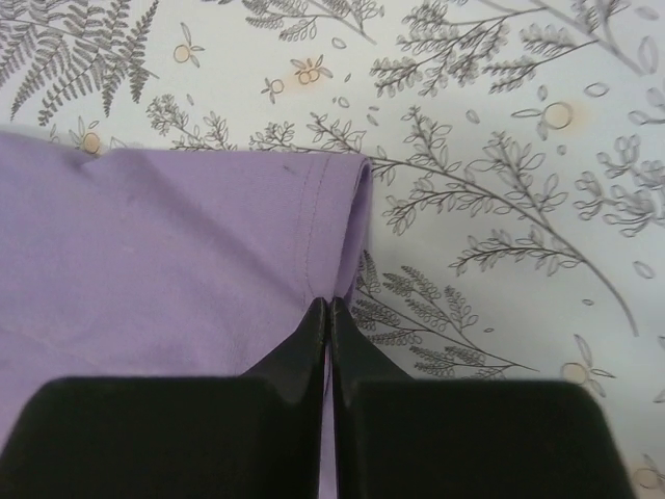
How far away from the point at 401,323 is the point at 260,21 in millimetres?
139

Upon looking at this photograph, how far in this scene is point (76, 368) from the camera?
0.684 feet

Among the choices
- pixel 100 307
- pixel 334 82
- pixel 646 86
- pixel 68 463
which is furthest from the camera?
pixel 100 307

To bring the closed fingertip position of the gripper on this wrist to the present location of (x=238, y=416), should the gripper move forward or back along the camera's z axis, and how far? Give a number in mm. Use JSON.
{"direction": "back", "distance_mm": 117}

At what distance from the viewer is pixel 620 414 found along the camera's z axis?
0.451ft

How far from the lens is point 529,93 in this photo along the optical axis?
14.1cm

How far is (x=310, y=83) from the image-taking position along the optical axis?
0.166m

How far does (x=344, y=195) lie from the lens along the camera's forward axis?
159mm

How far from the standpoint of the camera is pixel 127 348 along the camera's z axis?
194 mm

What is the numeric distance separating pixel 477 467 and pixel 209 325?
16.1cm

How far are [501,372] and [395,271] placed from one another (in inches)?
2.10

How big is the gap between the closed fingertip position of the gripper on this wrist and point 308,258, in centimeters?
2.4

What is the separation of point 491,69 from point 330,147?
0.065 metres

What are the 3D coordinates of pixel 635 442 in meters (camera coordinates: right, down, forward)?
(0.102, 0.064, 0.137)

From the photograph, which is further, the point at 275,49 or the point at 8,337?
the point at 8,337

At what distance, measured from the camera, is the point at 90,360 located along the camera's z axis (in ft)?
0.670

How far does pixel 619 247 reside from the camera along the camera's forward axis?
135 mm

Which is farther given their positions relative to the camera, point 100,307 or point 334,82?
point 100,307

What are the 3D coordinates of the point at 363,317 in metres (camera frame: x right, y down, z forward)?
(0.012, 0.025, 0.164)

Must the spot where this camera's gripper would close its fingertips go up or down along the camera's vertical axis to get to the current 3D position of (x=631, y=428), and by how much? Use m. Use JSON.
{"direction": "down", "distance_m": 0.040}

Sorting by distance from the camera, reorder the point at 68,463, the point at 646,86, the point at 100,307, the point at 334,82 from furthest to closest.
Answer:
the point at 100,307, the point at 334,82, the point at 646,86, the point at 68,463

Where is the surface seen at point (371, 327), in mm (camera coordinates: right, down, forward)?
(15, 29, 163)

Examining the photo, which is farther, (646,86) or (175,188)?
(175,188)

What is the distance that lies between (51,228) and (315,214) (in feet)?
0.455

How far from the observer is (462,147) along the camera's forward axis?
149mm

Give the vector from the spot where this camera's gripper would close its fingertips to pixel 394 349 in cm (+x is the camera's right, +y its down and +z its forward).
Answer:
(2.6, 1.9, 1.2)
